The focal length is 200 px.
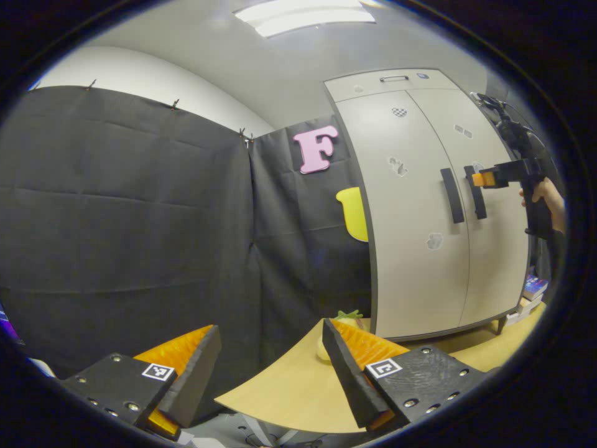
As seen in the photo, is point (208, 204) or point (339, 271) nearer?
point (208, 204)

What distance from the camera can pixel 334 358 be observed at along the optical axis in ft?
0.33

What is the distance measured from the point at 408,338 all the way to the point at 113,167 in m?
1.14

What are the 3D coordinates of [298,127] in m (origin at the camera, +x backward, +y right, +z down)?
(-1.197, 0.020, -0.731)

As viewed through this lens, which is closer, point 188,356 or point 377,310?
point 188,356

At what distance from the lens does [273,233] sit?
1157mm

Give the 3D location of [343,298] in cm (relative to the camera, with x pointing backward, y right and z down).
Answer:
(-105.7, 27.3, 47.9)

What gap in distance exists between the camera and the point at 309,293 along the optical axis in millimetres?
1108

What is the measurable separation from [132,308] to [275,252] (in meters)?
0.83

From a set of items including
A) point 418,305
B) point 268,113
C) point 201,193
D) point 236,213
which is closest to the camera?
point 418,305

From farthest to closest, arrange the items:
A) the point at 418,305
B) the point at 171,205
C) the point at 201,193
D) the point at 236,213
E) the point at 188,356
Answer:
the point at 236,213, the point at 201,193, the point at 171,205, the point at 418,305, the point at 188,356

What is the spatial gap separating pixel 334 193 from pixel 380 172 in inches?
24.34

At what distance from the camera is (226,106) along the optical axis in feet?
5.26

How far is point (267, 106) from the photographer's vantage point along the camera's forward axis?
2.11 metres

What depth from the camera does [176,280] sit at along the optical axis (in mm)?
637

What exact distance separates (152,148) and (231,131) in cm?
65.8

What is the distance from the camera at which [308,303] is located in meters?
1.11

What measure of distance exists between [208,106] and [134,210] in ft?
4.68

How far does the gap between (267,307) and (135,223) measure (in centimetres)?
93.3

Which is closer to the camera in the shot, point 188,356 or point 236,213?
point 188,356

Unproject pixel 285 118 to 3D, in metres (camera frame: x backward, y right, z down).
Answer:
(-2.470, -0.124, -1.705)

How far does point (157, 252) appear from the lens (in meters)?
0.59

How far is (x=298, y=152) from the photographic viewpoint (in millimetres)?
1172
